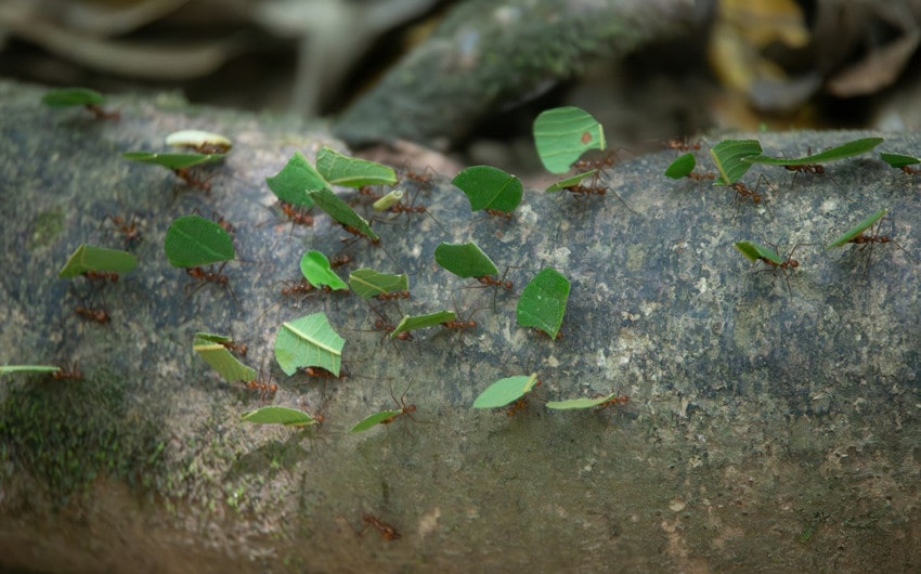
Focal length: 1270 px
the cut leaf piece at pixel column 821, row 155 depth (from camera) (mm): 256
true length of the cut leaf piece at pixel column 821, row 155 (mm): 28
